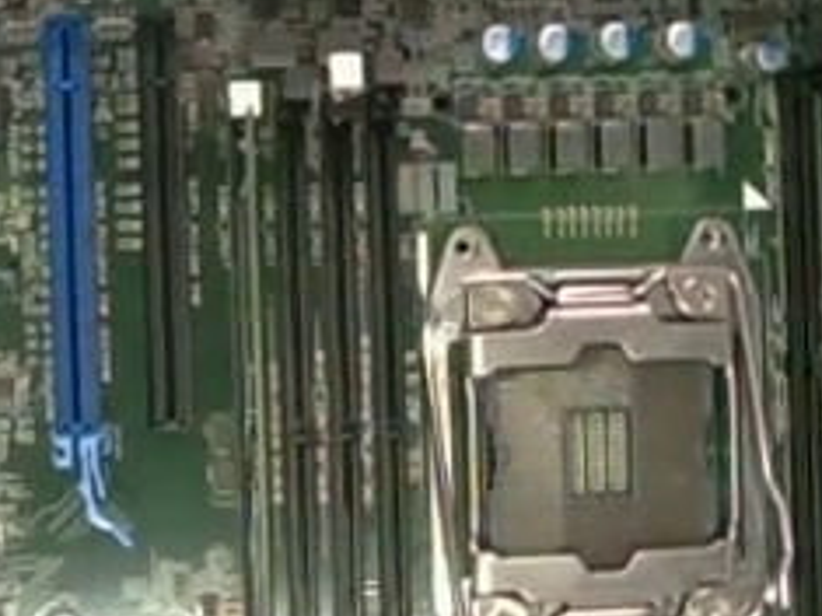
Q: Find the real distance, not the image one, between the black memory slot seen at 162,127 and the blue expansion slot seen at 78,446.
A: approx. 7.1 cm
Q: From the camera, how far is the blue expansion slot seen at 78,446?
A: approx. 29.9 cm
